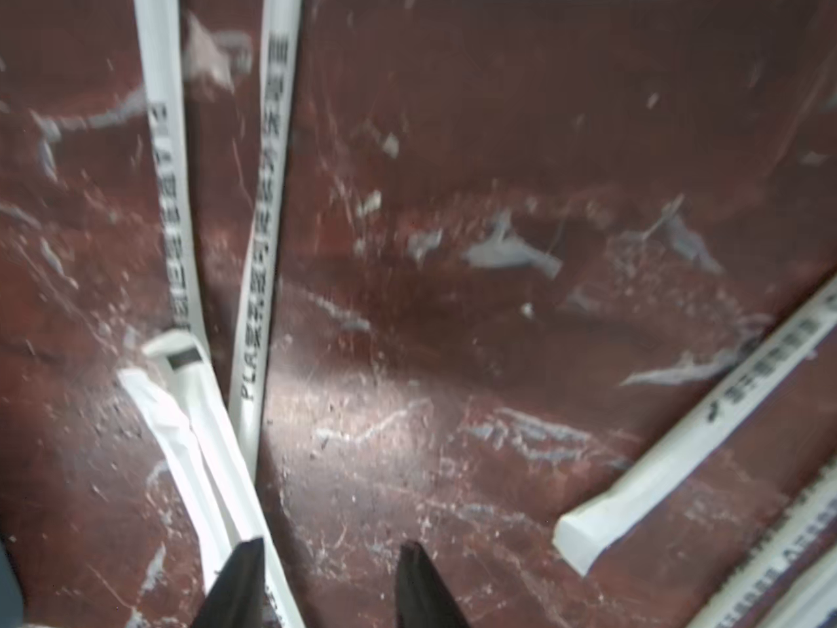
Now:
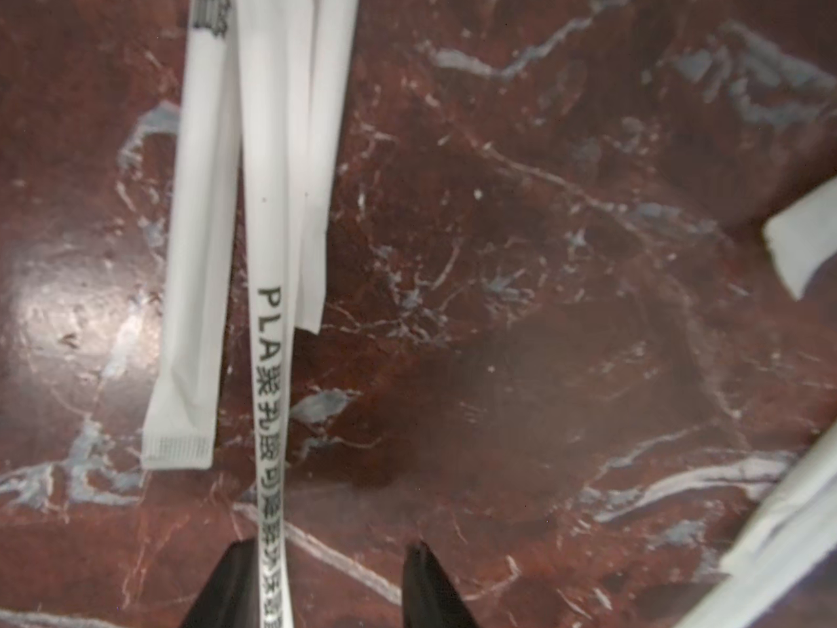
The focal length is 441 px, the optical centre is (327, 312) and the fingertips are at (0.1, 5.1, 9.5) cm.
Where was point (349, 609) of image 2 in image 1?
out of view
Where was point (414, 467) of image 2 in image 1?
out of view
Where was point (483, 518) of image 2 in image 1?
out of view
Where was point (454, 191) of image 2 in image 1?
[339, 497]
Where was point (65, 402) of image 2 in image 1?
[122, 601]
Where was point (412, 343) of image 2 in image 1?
[326, 578]
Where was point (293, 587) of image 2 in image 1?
out of view
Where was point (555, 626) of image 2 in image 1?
out of view
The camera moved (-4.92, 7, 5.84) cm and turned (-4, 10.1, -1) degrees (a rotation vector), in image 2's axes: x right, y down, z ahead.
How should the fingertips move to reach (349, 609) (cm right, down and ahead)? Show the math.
Same point in image 1: out of view, so can't triangulate
Depth by eye ≈ 12.5 cm
Right of the camera ≈ 0.6 cm
Down from the camera ≈ 7.9 cm
From the fingertips = (right, down, depth) - fingertips = (0.6, 7.9, 12.5) - (0.1, 5.1, 9.5) = (0.5, 2.8, 3.0) cm
Between the fingers? no
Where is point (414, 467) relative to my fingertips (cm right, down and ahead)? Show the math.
Same point in image 1: out of view, so can't triangulate
Depth by eye ≈ 11.2 cm
Right of the camera ≈ 2.2 cm
Down from the camera ≈ 3.7 cm
From the fingertips = (right, down, depth) - fingertips = (2.2, 3.7, 11.2) - (0.1, 5.1, 9.5) = (2.1, -1.4, 1.7) cm
Between the fingers? no
